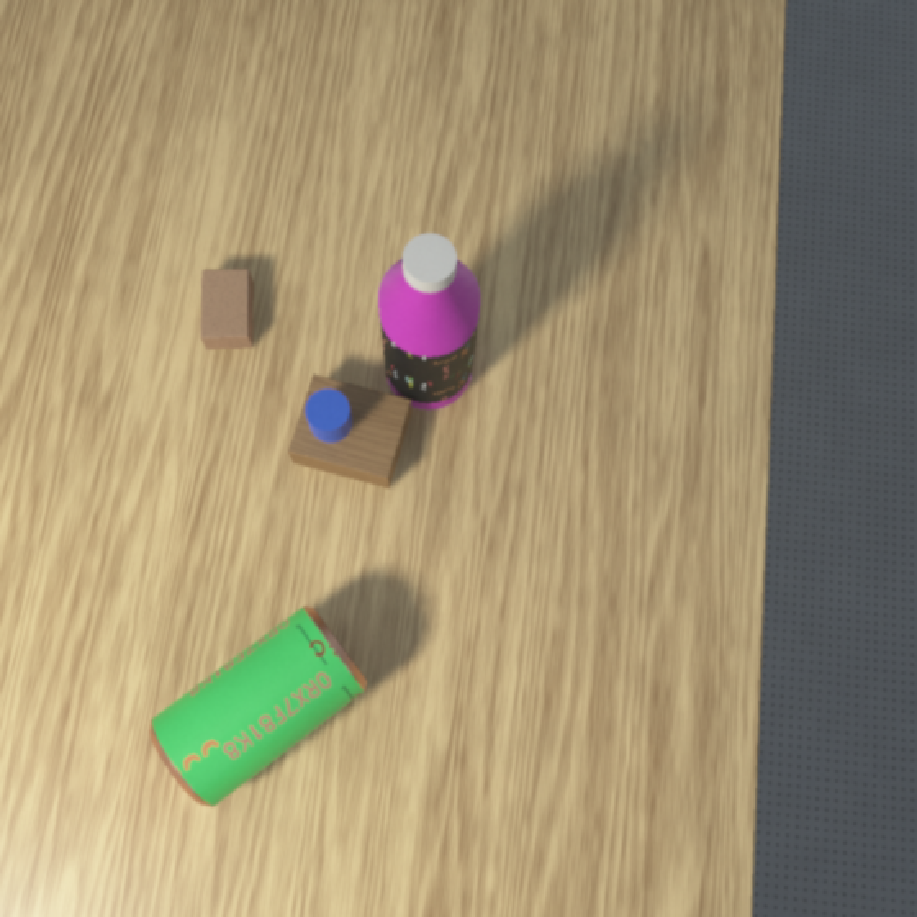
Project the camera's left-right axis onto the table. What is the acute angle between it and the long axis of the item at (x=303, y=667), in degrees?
38

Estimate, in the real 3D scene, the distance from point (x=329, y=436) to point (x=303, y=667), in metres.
0.152

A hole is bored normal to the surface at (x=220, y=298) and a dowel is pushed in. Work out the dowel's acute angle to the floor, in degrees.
90

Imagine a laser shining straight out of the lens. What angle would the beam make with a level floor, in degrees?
75

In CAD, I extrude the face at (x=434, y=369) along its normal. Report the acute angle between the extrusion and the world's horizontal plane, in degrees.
0

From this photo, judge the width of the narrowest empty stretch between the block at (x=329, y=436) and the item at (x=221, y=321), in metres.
0.056

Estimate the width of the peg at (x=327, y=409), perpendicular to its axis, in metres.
0.029

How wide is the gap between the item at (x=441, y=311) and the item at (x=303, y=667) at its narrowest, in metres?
0.159

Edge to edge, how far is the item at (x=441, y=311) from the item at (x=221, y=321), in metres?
0.096

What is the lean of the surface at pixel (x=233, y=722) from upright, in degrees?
84

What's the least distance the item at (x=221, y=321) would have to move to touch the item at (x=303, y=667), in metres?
0.195

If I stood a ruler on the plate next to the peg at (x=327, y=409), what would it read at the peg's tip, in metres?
0.028

